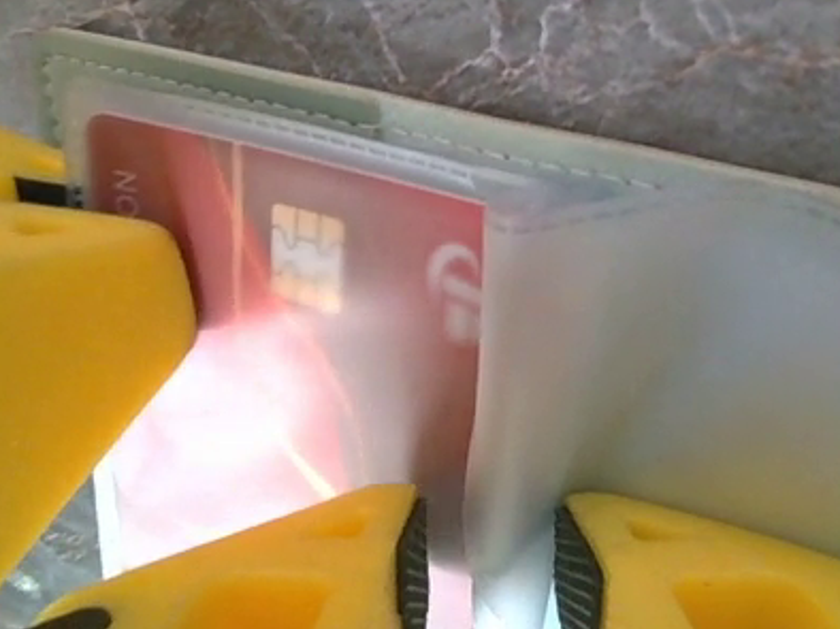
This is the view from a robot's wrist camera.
- how to center the jaws on the pale pocket leaf at x=772, y=382? left or right, up or down, how much
A) 2 cm to the left, 3 cm up
B) 2 cm to the right, 3 cm up
C) 2 cm to the right, 3 cm down
D) 2 cm to the left, 3 cm down
- B
